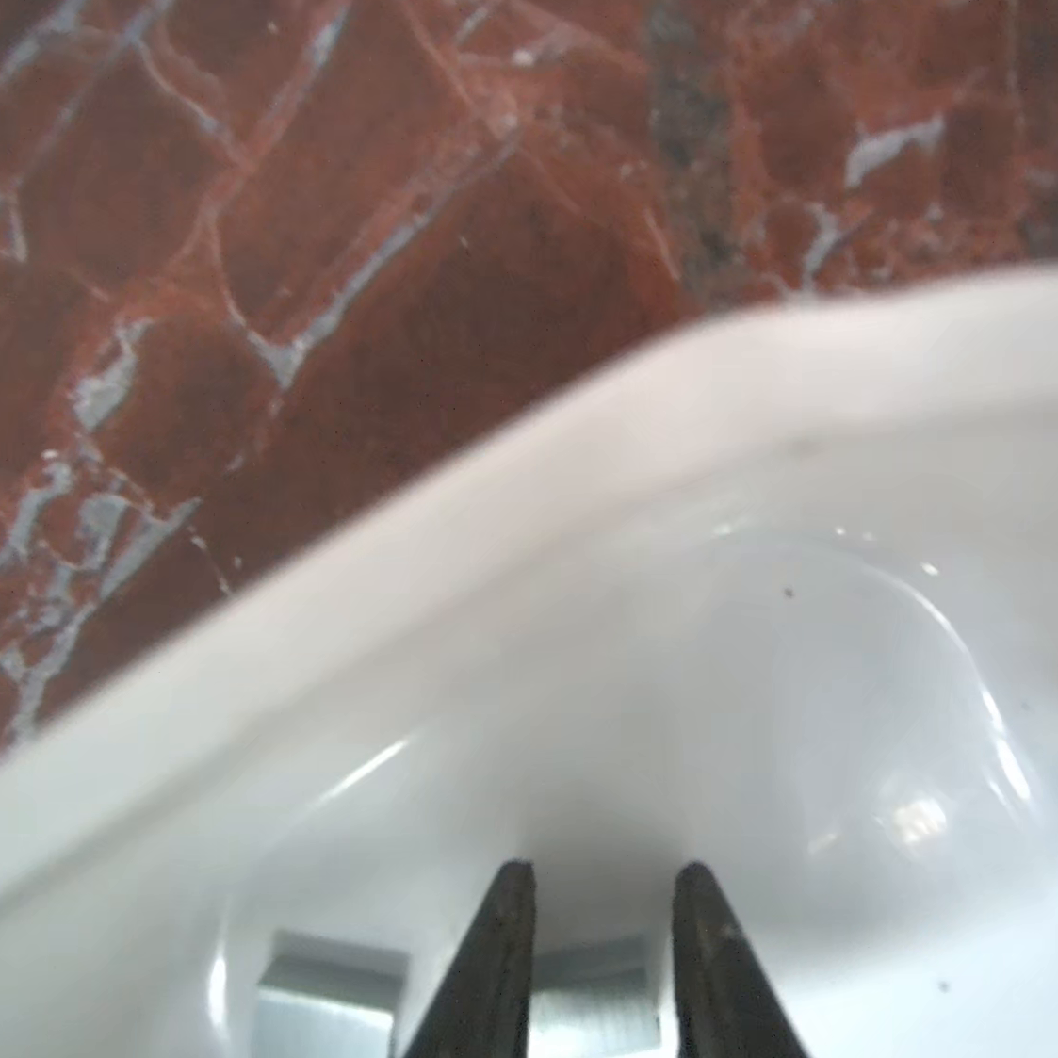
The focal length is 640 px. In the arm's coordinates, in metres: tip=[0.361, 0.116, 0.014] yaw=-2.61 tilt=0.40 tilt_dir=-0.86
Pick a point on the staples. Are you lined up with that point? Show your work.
Staples: at (594, 1011)
Going straight down, the gripper lands at: (591, 882)
Error right in the image ≈ 0.001 m
Error up in the image ≈ -0.019 m
Image right, in the arm's axes = (cos(yaw), sin(yaw)) = (cos(-2.61), sin(-2.61)) = (-0.862, -0.507)
Image up, in the arm's axes = (-sin(yaw), cos(yaw)) = (0.507, -0.862)
Move = error right × image right + error up × image up = 0.001 × (-0.862, -0.507) + (-0.019) × (0.507, -0.862) = (-0.010, 0.016) m
Goal = tip + move = (0.361, 0.116) + (-0.010, 0.016) = (0.351, 0.132) m
Distance to move = √((-0.010)² + 0.016²) = 0.019 m
Lined up (within 0.02 m)? 0.019 < 0.02, so yes
